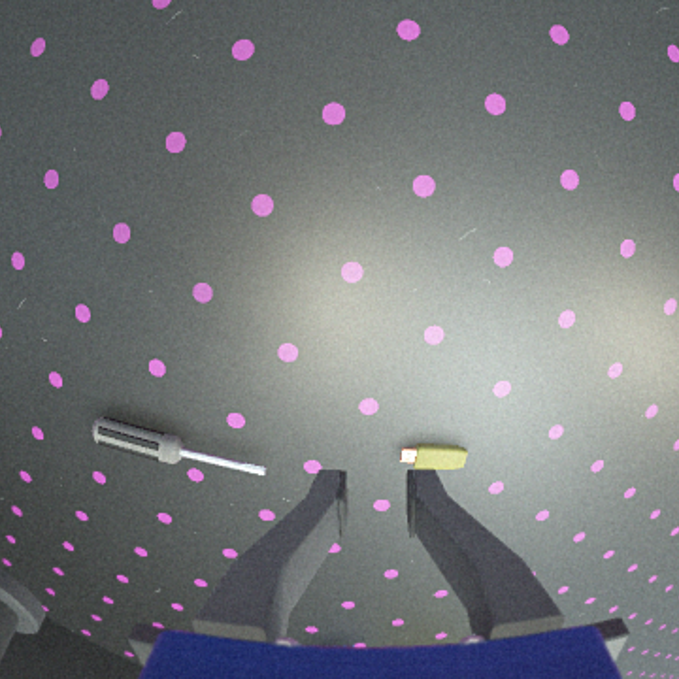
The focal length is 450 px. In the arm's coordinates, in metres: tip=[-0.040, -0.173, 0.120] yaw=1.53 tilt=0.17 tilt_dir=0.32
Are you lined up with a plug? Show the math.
Plug: at (434, 455)
Where the gripper would land: (367, 396)
Error right in the image ~ 0.032 m
Error up in the image ~ -0.032 m
Image right, in the arm's axes = (cos(yaw), sin(yaw)) = (cos(1.53), sin(1.53)) = (0.041, 0.999)
Image up, in the arm's axes = (-sin(yaw), cos(yaw)) = (-0.999, 0.041)
Move = error right * image right + error up * image up = 0.032 * (0.041, 0.999) + (-0.032) * (-0.999, 0.041) = (0.033, 0.031) m
New position = tip + move = (-0.040, -0.173) + (0.033, 0.031) = (-0.007, -0.142) m
Length of the move = sqrt(0.033**2 + 0.031**2) = 0.045 m
Lined up (within 0.02 m)? 0.045 >= 0.02, so no
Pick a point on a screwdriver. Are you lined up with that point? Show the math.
Screwdriver: at (157, 446)
Where the gripper would land: (367, 396)
Error right in the image ~ -0.100 m
Error up in the image ~ -0.017 m
Image right, in the arm's axes = (cos(yaw), sin(yaw)) = (cos(1.53), sin(1.53)) = (0.041, 0.999)
Image up, in the arm's axes = (-sin(yaw), cos(yaw)) = (-0.999, 0.041)
Move = error right * image right + error up * image up = -0.100 * (0.041, 0.999) + (-0.017) * (-0.999, 0.041) = (0.013, -0.101) m
New position = tip + move = (-0.040, -0.173) + (0.013, -0.101) = (-0.027, -0.274) m
Length of the move = sqrt(0.013**2 + (-0.101)**2) = 0.102 m
Lined up (within 0.02 m)? 0.102 >= 0.02, so no
